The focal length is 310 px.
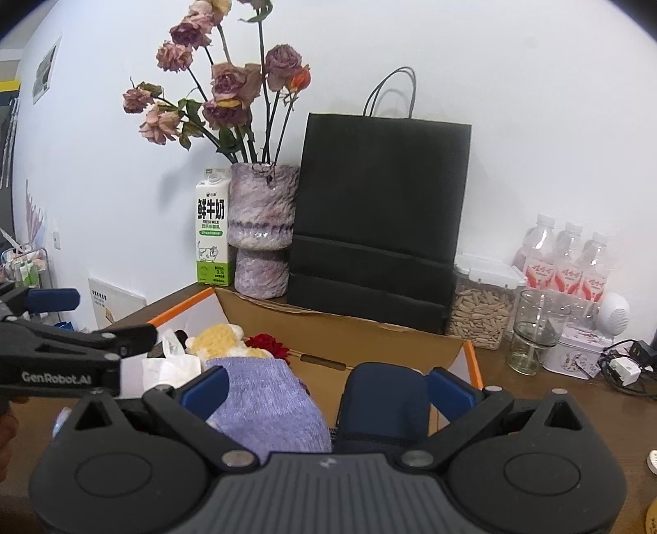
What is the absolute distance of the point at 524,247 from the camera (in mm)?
442

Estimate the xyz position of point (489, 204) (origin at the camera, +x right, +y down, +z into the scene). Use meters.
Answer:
(0.284, -0.163, 0.471)

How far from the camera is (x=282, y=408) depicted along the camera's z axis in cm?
24.8

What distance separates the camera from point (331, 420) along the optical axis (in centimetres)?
29.7

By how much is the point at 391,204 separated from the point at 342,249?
104 mm

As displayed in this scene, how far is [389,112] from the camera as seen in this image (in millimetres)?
474

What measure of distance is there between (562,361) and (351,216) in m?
0.414

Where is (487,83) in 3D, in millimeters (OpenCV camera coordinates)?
(280, -379, 390)

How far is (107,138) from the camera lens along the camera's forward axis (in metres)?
0.729

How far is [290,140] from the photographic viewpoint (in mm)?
549

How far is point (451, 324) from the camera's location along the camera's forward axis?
17.94 inches

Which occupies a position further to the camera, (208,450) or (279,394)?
(279,394)

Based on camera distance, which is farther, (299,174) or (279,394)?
(299,174)

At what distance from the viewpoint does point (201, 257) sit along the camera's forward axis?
0.586 meters

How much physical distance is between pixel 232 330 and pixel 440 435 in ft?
0.926

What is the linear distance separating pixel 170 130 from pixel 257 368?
420 mm

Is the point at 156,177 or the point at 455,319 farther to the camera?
the point at 156,177

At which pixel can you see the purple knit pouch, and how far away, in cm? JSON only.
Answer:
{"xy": [267, 405], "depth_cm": 24.5}
